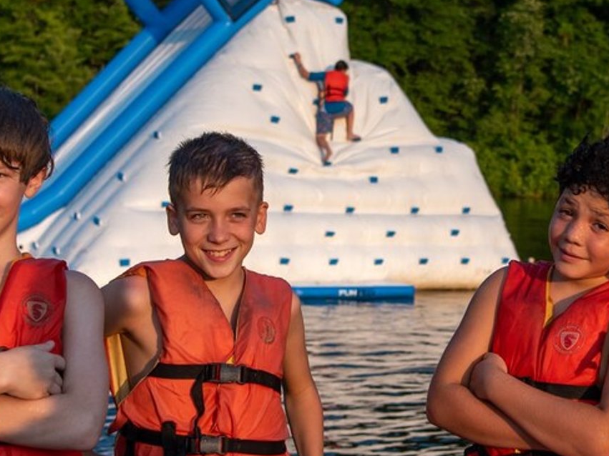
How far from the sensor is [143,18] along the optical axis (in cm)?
2180

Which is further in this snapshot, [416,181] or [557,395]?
[416,181]

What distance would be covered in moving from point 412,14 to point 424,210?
2892cm

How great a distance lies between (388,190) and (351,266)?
106 cm

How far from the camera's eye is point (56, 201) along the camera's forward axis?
16868 mm

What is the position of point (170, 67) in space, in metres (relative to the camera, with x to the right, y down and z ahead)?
(-1.79, -2.15, 18.59)

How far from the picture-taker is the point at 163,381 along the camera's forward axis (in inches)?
137

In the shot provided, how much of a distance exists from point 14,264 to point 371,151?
546 inches

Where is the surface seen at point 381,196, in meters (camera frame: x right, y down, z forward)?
(0.91, -0.38, 16.52)

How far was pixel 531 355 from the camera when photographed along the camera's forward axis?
3.45 meters

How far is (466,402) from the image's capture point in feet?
11.2

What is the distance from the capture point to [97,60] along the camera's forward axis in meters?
45.8

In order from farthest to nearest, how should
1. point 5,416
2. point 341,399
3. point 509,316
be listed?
point 341,399, point 509,316, point 5,416

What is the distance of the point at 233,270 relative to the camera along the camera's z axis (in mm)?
3611

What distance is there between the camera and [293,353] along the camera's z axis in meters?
3.71

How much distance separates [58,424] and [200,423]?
1.92ft

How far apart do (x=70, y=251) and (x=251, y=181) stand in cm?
1137

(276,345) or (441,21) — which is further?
(441,21)

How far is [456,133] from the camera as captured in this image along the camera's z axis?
43.9 m

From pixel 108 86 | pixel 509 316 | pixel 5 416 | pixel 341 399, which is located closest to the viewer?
pixel 5 416

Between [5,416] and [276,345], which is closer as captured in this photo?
[5,416]

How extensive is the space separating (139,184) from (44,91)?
2954 cm

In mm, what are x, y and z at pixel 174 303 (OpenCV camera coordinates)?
(-333, 194, 3534)
